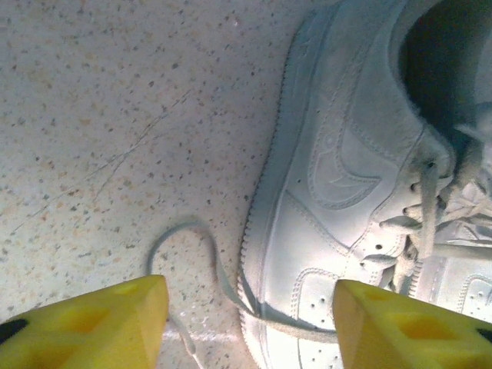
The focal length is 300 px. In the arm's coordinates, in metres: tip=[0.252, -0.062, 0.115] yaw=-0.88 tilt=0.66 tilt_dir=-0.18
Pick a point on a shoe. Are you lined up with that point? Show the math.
Shoe: pixel (371, 157)
Going straight down, the gripper lands at: (164, 230)
Offset right in the picture ≈ 0.087 m
Offset up in the picture ≈ 0.044 m
Picture right, in the arm's axes = (cos(yaw), sin(yaw)) = (cos(-0.88), sin(-0.88)) = (0.637, -0.771)
Picture up, in the arm's axes = (-sin(yaw), cos(yaw)) = (0.771, 0.637)
Move = offset right × picture right + offset up × picture up = 0.087 × (0.637, -0.771) + 0.044 × (0.771, 0.637) = (0.089, -0.039) m
Target = tip + move = (0.252, -0.062) + (0.089, -0.039) = (0.341, -0.101) m
Length of the move = √(0.089² + (-0.039)²) = 0.097 m
Lined up (within 0.02 m)? 0.097 ≥ 0.02, so no
